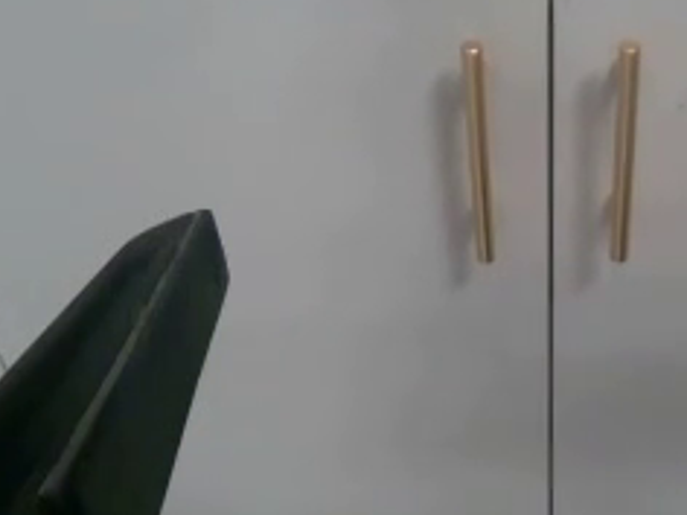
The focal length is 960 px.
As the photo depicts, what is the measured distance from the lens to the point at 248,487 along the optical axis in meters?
0.752

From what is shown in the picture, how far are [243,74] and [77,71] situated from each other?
0.082 m

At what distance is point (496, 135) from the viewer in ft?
1.616

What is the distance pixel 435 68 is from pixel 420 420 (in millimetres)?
288

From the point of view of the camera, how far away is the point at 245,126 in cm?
51.3

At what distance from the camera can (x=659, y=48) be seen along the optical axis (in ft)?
1.451

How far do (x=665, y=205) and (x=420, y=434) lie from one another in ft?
0.868

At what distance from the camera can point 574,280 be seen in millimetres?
559

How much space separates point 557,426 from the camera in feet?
2.168

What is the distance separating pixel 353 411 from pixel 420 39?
30.2 cm

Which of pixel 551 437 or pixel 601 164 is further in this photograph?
pixel 551 437

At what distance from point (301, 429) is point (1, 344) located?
202mm

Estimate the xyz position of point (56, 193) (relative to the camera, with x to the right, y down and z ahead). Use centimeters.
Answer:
(-15.5, -3.5, 56.5)

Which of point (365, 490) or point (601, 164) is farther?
point (365, 490)

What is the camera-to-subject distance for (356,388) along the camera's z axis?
65.5 centimetres

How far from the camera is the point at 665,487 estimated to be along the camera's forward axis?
2.293 ft

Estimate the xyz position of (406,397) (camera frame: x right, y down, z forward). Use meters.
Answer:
(0.044, 0.095, 0.654)

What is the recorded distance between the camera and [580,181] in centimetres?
50.6

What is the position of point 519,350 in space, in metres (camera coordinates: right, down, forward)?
(0.114, 0.060, 0.610)

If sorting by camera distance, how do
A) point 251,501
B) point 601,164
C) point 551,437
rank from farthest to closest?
1. point 251,501
2. point 551,437
3. point 601,164

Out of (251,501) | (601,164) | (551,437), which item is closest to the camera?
(601,164)

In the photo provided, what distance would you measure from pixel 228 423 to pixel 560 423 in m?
0.233
